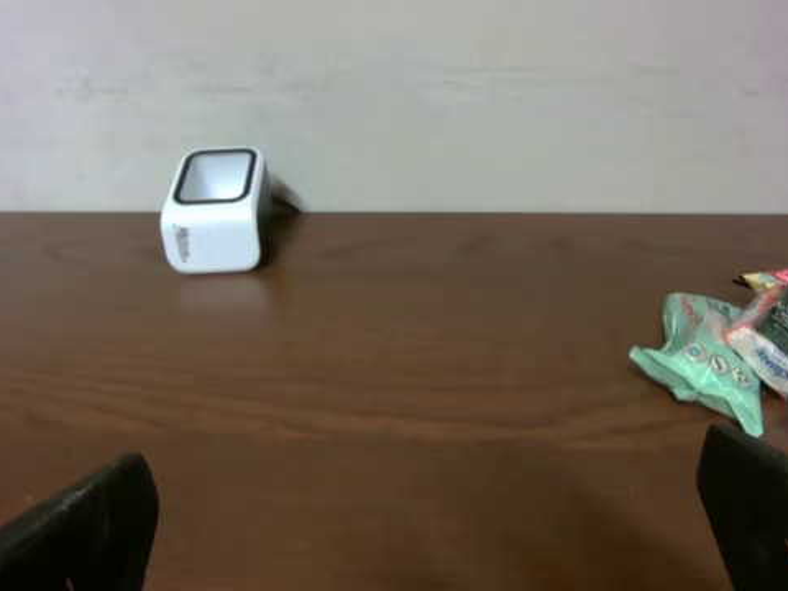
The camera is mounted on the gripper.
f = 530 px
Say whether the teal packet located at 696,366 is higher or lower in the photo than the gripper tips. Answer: higher
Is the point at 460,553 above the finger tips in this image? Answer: no
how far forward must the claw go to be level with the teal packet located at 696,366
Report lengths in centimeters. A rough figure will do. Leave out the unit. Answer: 21
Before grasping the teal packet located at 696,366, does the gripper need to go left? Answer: no
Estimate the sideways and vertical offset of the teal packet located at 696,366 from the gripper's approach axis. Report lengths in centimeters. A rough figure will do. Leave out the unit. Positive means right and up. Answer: (18, -11)
